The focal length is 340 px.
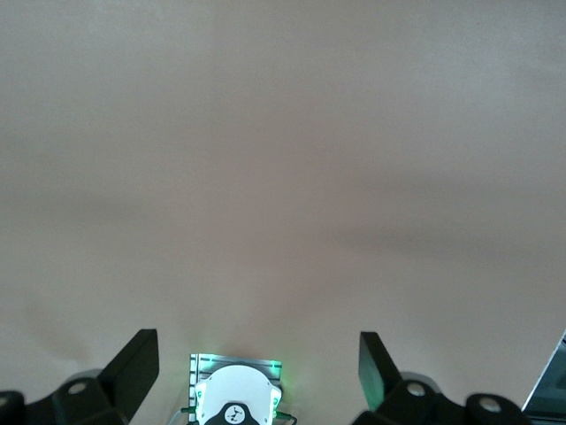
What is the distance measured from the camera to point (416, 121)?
54.5cm

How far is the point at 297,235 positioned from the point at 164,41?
1.223ft

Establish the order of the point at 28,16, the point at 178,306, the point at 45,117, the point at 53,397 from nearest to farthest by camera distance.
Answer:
the point at 53,397 < the point at 28,16 < the point at 45,117 < the point at 178,306

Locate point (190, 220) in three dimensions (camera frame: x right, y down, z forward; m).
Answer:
(-0.168, 0.012, 0.606)

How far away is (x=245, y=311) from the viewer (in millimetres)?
679

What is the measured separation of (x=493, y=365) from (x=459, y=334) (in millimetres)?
123

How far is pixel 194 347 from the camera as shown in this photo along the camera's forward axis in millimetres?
713

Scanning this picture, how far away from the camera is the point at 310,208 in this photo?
0.599 m

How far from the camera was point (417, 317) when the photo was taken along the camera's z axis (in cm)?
68.6

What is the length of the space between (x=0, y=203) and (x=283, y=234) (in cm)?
50.0

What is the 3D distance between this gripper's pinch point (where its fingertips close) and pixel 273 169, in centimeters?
43.0

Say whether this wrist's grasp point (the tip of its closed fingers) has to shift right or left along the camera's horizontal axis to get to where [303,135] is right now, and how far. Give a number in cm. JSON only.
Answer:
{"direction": "right", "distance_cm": 4.1}

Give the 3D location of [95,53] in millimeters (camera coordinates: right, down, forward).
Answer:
(-283, -240, 507)

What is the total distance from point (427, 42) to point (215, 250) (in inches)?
19.03

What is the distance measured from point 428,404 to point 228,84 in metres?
0.511

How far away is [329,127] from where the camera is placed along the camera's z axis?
0.548m

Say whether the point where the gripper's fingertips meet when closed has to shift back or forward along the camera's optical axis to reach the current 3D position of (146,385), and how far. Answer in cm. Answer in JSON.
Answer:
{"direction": "back", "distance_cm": 2.7}

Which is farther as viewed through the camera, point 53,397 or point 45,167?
point 45,167

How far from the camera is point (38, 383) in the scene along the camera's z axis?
2.461 feet

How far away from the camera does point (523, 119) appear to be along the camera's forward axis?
54.3 cm

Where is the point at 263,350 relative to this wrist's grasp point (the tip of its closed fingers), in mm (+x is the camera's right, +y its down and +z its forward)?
(-36, 226, 552)

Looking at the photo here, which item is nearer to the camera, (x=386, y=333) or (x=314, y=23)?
(x=314, y=23)

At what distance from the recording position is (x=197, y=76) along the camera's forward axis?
51.8cm

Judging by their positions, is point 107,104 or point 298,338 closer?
point 107,104

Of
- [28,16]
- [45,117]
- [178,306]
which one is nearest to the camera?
[28,16]

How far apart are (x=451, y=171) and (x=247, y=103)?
357 millimetres

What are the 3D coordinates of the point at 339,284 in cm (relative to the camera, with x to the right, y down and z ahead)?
(10.3, 13.6, 65.7)
